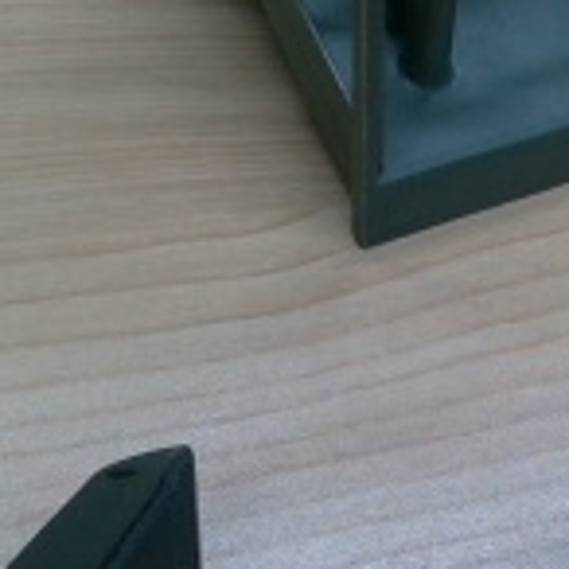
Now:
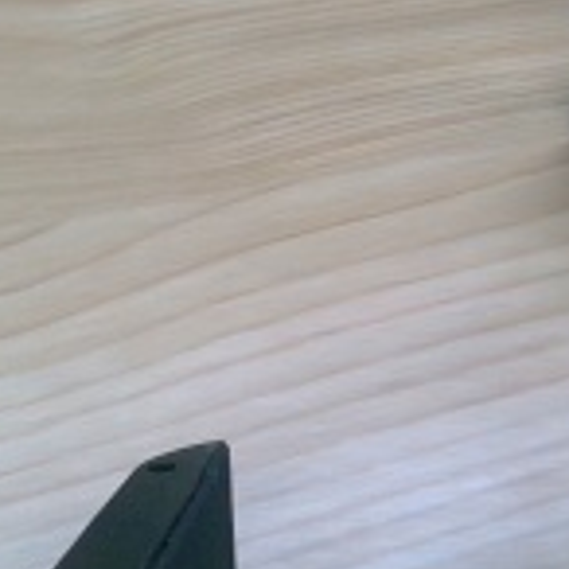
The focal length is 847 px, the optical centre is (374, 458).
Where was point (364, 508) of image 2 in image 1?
out of view
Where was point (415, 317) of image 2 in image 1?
out of view
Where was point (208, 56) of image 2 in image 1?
hidden
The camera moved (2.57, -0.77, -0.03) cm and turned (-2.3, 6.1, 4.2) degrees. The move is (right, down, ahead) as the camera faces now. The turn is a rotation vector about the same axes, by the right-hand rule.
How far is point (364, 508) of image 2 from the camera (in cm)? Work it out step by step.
Match in image 1: out of view, so can't triangulate
Estimated depth ≈ 12.5 cm
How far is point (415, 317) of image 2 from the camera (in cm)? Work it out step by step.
Match in image 1: out of view, so can't triangulate
Estimated depth ≈ 14.4 cm
